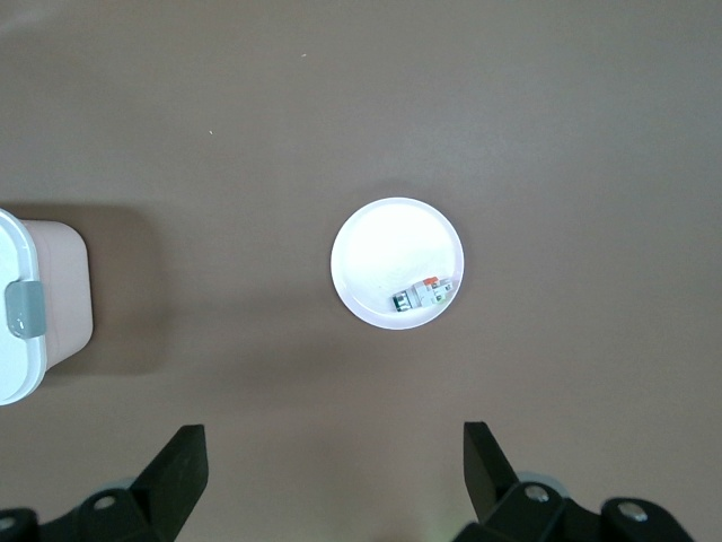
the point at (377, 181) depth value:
24 in
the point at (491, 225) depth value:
24 in
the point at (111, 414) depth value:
26 in
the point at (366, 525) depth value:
27 in
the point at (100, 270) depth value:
25 in
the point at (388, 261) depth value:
24 in
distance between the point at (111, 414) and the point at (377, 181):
21 in
